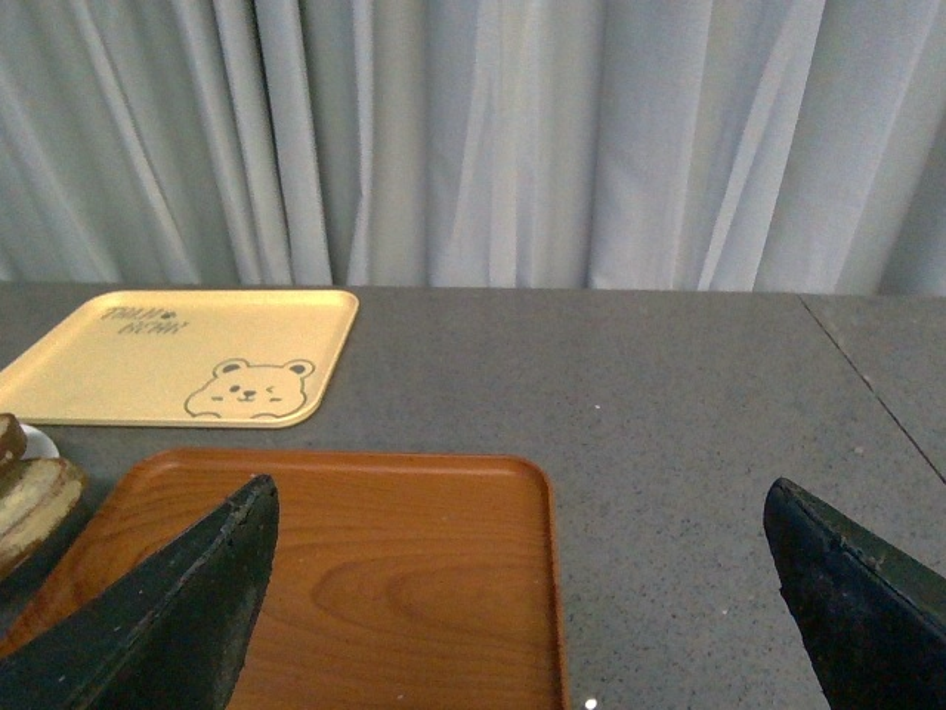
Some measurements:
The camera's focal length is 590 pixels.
How much reach is still needed along the approach axis to get level with the brown wooden tray near (411, 598)?
A) 0.312 meters B) 0.158 meters

B) 0.158 meters

Compute the lateral displacement of the brown wooden tray near (411, 598) from the center of the fingertips.
A) left by 0.045 meters B) right by 0.045 meters

A) left by 0.045 meters

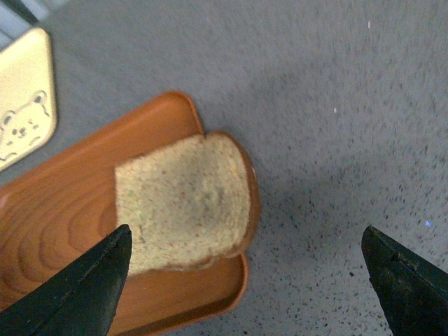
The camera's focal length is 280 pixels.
How much reach is still needed along the approach axis to get level with the brown wooden tray near (58, 208)?
A) 0.185 meters B) 0.068 meters C) 0.112 meters D) 0.041 meters

A) 0.185 meters

Compute the lateral displacement of the brown wooden tray near (58, 208) from the center of the fingertips.
A) right by 0.205 meters B) left by 0.205 meters

B) left by 0.205 meters

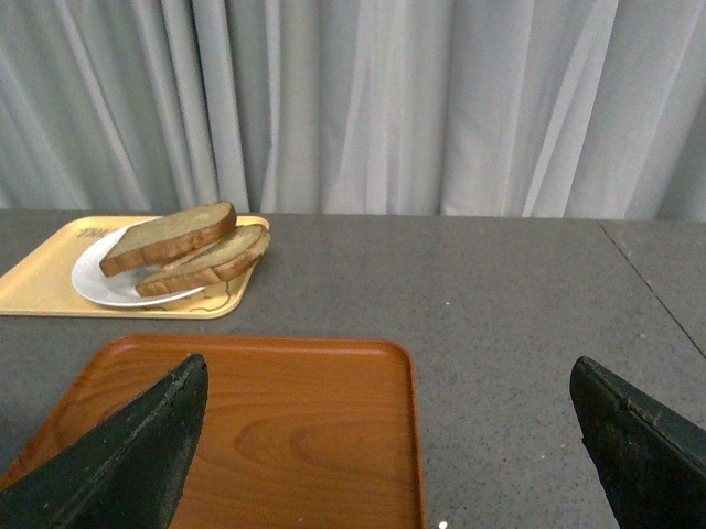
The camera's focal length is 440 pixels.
How much reach is still needed along the approach axis to get level with the brown wooden tray near (310, 441)?
A) 0.161 meters B) 0.086 meters C) 0.024 meters D) 0.046 meters

A) 0.161 meters

Compute the lateral displacement of the brown wooden tray near (310, 441) from the center of the fingertips.
A) left by 0.043 meters B) right by 0.043 meters

A) left by 0.043 meters

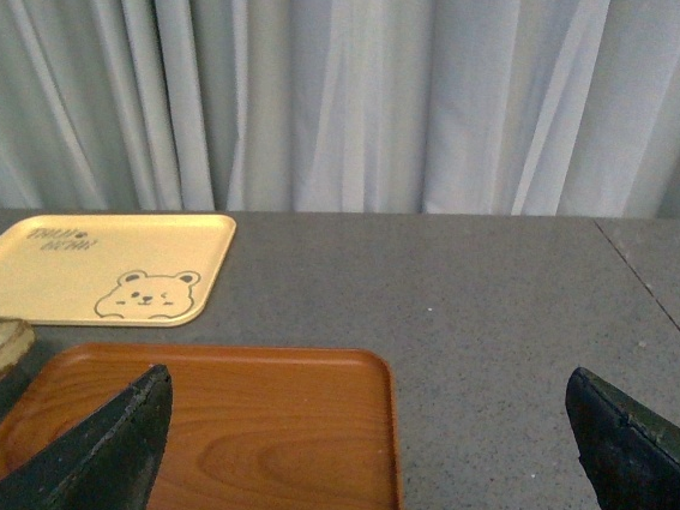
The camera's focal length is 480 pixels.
How much reach is still needed along the approach axis to get level with the brown wooden tray near (280, 465)?
A) 0.080 meters B) 0.157 meters

B) 0.157 meters

Compute the lateral displacement of the brown wooden tray near (280, 465) from the center of the fingertips.
A) left by 0.045 meters B) right by 0.045 meters

A) left by 0.045 meters

